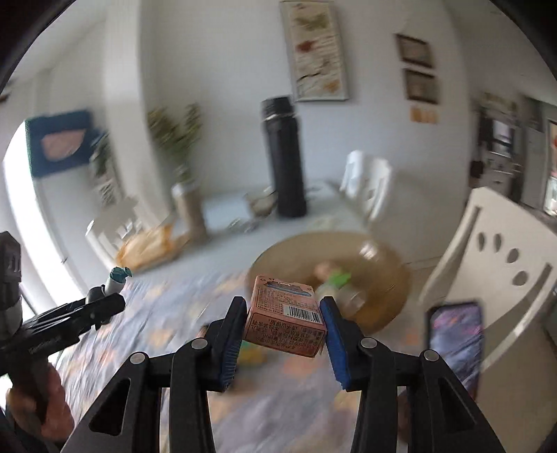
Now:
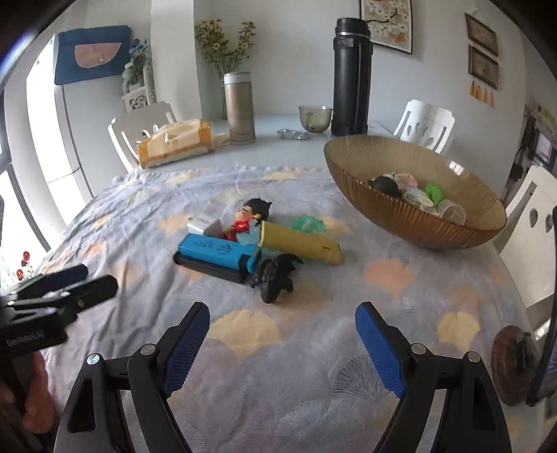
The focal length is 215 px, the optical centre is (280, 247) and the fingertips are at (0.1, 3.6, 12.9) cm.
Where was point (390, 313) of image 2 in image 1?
[295, 392]
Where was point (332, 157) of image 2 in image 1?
[258, 275]
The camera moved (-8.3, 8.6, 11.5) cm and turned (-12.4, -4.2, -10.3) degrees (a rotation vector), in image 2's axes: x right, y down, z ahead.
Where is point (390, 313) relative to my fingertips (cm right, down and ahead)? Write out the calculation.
Same point in image 1: (295, 392)
Lens distortion: too large to triangulate
Depth: about 15.8 cm
Right of the camera: about 9.2 cm
Down from the camera: about 5.5 cm
Offset = (right, down, depth) - fingertips = (9.2, 5.5, 15.8) - (0.1, 3.6, 12.9) = (9.1, 1.9, 2.9) cm
Would the fingertips close on that exact spot? no
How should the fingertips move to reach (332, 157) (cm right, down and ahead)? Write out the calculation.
Same point in image 1: (258, 275)
Lens distortion: too large to triangulate
Depth: about 26.3 cm
Right of the camera: about 7.0 cm
Down from the camera: about -12.0 cm
Offset = (right, down, depth) - fingertips = (7.0, -12.0, 26.3) - (0.1, 3.6, 12.9) = (6.9, -15.6, 13.4) cm
Would the fingertips close on that exact spot? no
